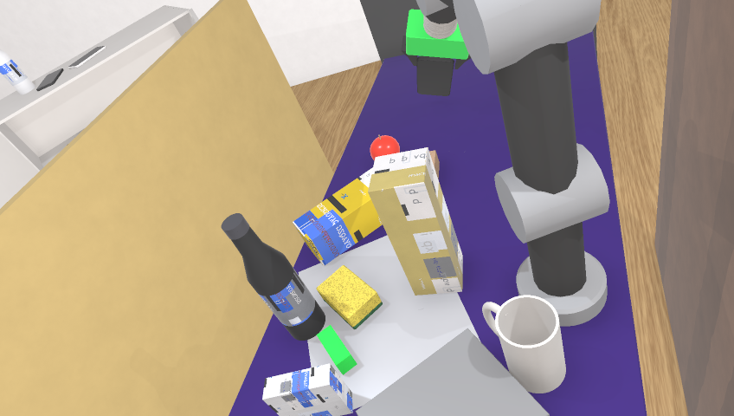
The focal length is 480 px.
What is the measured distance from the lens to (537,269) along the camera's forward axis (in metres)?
0.585

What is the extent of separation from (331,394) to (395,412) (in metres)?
0.083

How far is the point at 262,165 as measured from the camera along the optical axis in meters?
1.347

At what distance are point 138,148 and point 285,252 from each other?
1.837ft

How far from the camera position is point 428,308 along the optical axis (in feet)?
2.264

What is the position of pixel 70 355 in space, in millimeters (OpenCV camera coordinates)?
(-504, 251, 816)

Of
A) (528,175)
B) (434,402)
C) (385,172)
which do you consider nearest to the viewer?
(528,175)

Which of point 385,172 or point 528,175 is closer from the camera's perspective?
point 528,175

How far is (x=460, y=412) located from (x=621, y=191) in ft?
5.155

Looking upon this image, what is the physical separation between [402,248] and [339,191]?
0.245 m

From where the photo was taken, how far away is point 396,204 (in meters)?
0.587

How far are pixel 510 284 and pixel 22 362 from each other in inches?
29.60

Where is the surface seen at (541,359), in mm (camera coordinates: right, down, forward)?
(184, 159, 506)

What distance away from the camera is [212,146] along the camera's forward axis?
116.7cm

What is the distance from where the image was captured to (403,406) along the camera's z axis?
0.545m

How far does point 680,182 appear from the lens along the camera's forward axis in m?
1.114

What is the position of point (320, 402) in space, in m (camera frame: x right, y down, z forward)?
(-0.057, 0.240, 0.593)

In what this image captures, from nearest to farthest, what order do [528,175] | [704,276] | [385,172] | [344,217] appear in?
[528,175] < [385,172] < [344,217] < [704,276]

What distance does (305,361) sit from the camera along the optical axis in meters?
0.698

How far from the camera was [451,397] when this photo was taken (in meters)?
0.534

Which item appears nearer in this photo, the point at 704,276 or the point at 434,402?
the point at 434,402

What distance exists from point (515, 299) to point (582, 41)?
764 millimetres
